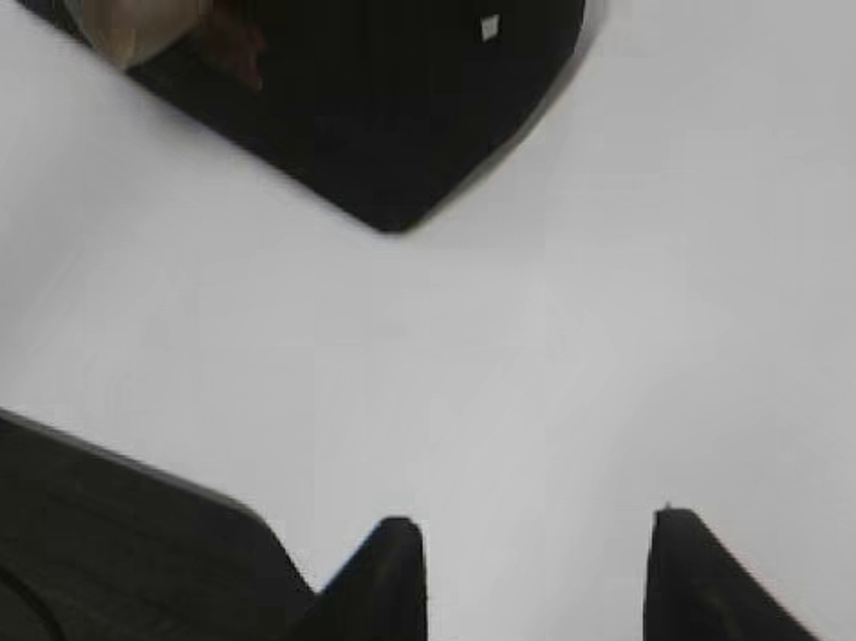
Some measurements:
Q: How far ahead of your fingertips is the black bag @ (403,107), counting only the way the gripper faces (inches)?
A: 10.9 in
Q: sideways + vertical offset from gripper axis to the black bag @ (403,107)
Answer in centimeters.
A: left by 5.0 cm, up by 3.2 cm
